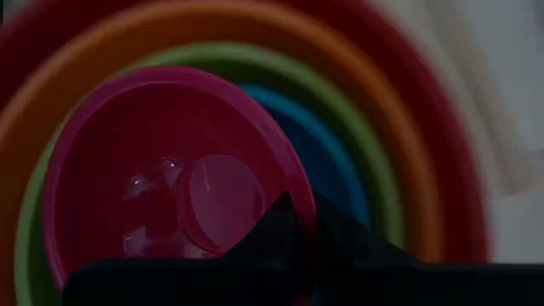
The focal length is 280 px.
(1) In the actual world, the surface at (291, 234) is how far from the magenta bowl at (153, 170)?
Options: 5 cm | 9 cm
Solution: 9 cm
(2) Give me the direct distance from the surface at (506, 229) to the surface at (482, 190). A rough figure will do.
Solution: 3 cm
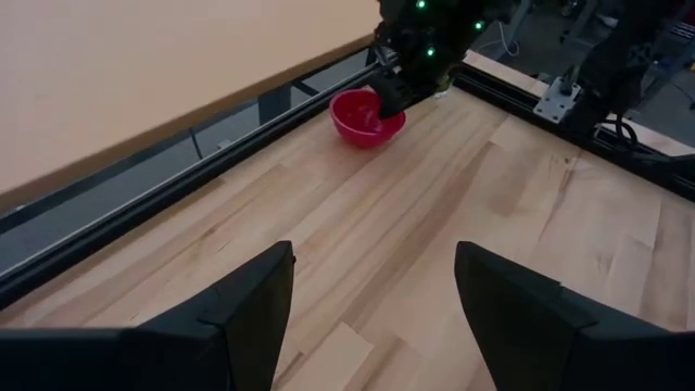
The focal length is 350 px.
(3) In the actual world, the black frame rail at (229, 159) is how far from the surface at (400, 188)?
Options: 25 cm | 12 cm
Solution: 25 cm
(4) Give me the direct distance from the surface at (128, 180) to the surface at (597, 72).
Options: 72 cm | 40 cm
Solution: 72 cm
